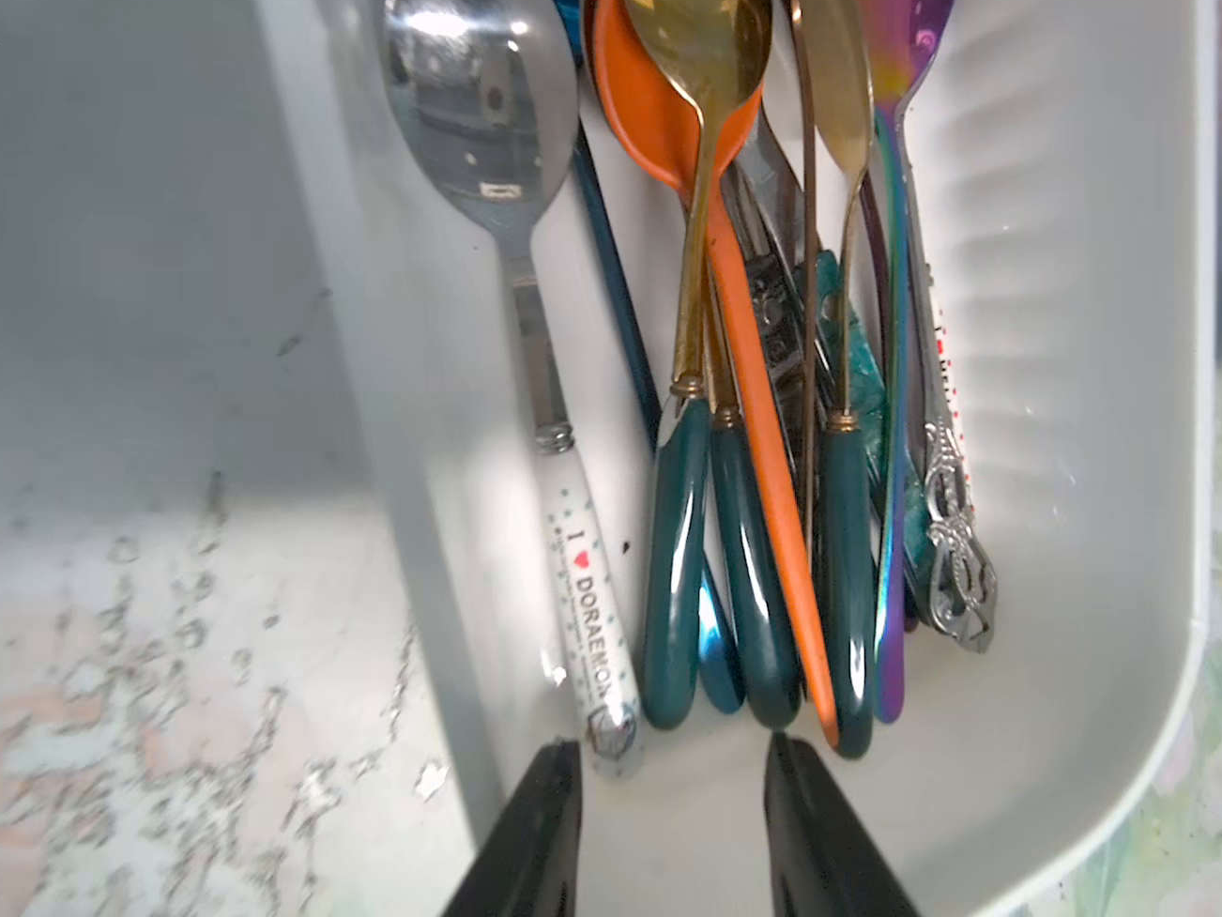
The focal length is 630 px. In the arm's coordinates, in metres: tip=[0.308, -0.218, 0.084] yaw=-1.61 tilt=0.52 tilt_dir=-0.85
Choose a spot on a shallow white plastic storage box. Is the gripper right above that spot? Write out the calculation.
Shallow white plastic storage box: pixel (1065, 101)
Going straight down, the gripper lands at: (576, 576)
Error right in the image ≈ 0.110 m
Error up in the image ≈ 0.105 m
Image right, in the arm's axes = (cos(yaw), sin(yaw)) = (cos(-1.61), sin(-1.61)) = (-0.039, -0.999)
Image up, in the arm's axes = (-sin(yaw), cos(yaw)) = (0.999, -0.039)
Move = error right × image right + error up × image up = 0.110 × (-0.039, -0.999) + 0.105 × (0.999, -0.039) = (0.101, -0.114) m
Goal = tip + move = (0.308, -0.218) + (0.101, -0.114) = (0.409, -0.332) m
Distance to move = √(0.101² + (-0.114)²) = 0.152 m
Lined up (within 0.02 m)? 0.152 ≥ 0.02, so no
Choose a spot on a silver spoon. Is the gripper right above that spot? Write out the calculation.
Silver spoon: pixel (478, 54)
Going straight down, the gripper lands at: (576, 576)
Error right in the image ≈ -0.020 m
Error up in the image ≈ 0.106 m
Image right, in the arm's axes = (cos(yaw), sin(yaw)) = (cos(-1.61), sin(-1.61)) = (-0.039, -0.999)
Image up, in the arm's axes = (-sin(yaw), cos(yaw)) = (0.999, -0.039)
Move = error right × image right + error up × image up = -0.020 × (-0.039, -0.999) + 0.106 × (0.999, -0.039) = (0.107, 0.016) m
Goal = tip + move = (0.308, -0.218) + (0.107, 0.016) = (0.415, -0.202) m
Distance to move = √(0.107² + 0.016²) = 0.108 m
Lined up (within 0.02 m)? 0.108 ≥ 0.02, so no
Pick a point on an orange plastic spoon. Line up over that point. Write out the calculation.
Orange plastic spoon: pixel (652, 121)
Going straight down, the gripper lands at: (576, 576)
Error right in the image ≈ 0.013 m
Error up in the image ≈ 0.097 m
Image right, in the arm's axes = (cos(yaw), sin(yaw)) = (cos(-1.61), sin(-1.61)) = (-0.039, -0.999)
Image up, in the arm's axes = (-sin(yaw), cos(yaw)) = (0.999, -0.039)
Move = error right × image right + error up × image up = 0.013 × (-0.039, -0.999) + 0.097 × (0.999, -0.039) = (0.096, -0.017) m
Goal = tip + move = (0.308, -0.218) + (0.096, -0.017) = (0.404, -0.235) m
Distance to move = √(0.096² + (-0.017)²) = 0.097 m
Already lined up (within 0.02 m)? 0.097 ≥ 0.02, so no
